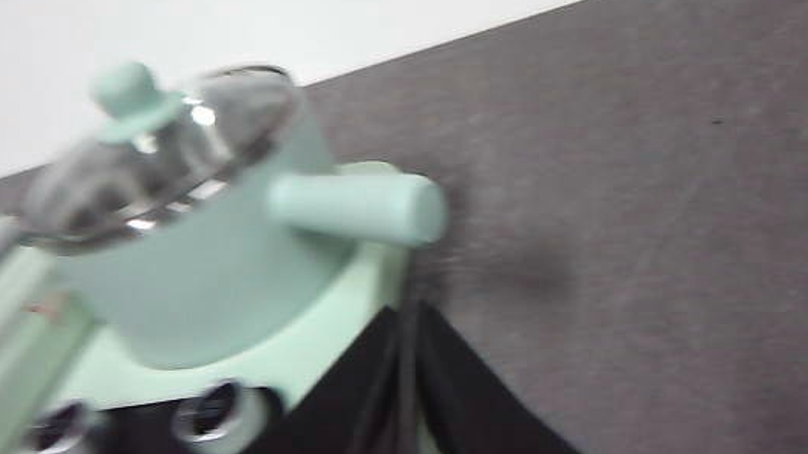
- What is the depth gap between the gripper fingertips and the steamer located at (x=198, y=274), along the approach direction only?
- Along the gripper's pointing direction, the steamer located at (x=198, y=274) lies ahead of the fingertips by 176 mm.
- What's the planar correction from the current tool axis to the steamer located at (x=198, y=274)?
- The alignment correction needed for the steamer located at (x=198, y=274) in the gripper frame is 95 mm to the left and 92 mm down.
